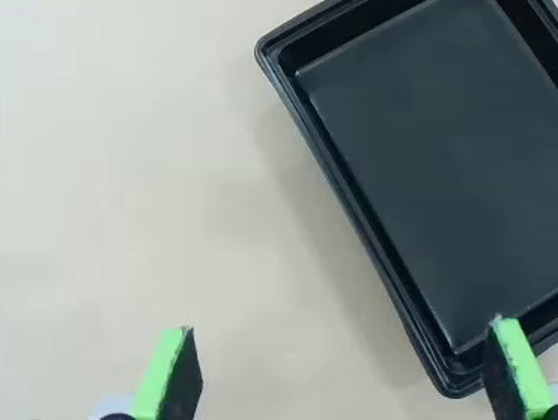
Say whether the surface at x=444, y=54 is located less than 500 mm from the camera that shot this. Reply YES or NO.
YES
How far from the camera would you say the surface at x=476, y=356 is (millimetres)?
231 mm
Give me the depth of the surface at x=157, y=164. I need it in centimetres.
29.0 cm
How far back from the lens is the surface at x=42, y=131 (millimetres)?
311 mm
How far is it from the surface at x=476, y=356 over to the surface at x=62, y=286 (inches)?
8.9 in
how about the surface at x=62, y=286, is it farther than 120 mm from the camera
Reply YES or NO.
YES
